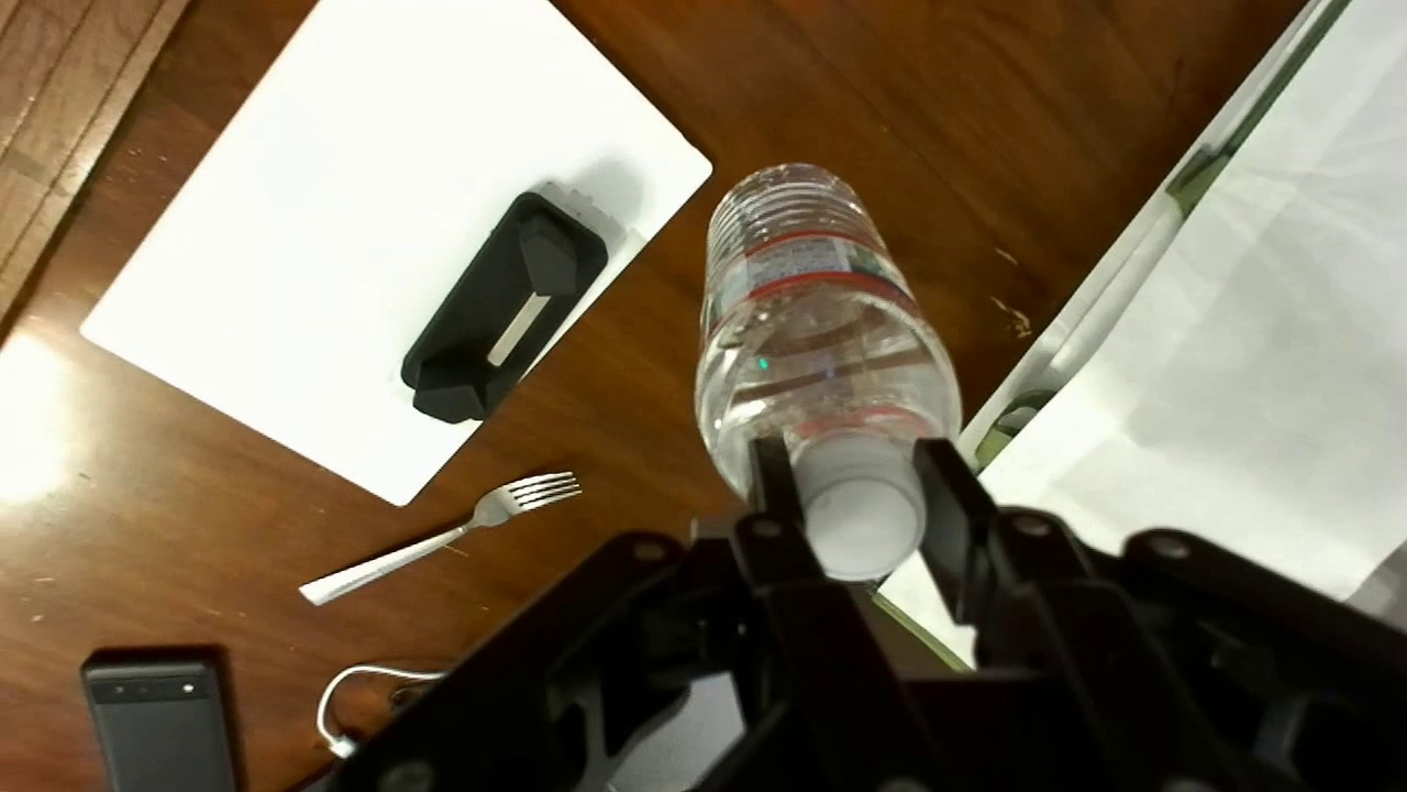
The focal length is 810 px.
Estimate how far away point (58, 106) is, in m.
0.384
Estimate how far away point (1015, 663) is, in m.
0.110
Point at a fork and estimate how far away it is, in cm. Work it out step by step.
Position in the image: (496, 506)
Endpoints: (301, 593), (574, 475)
Size in the image = √((574 - 301)² + (593 - 475)²) = 297 px
Real size ≈ 20.6 cm
Depth = focal length × real size / size in the image = 810 × 20.6 / 297 = 56.2 cm
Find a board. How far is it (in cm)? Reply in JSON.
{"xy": [309, 219], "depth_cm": 43.3}
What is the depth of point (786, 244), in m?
0.225
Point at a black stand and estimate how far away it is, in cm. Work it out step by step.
Position in the image: (489, 292)
Endpoints: (431, 416), (584, 199)
Size in the image = √((584 - 431)² + (416 - 199)²) = 266 px
Real size ≈ 15.0 cm
Depth = focal length × real size / size in the image = 810 × 15.0 / 266 = 45.7 cm
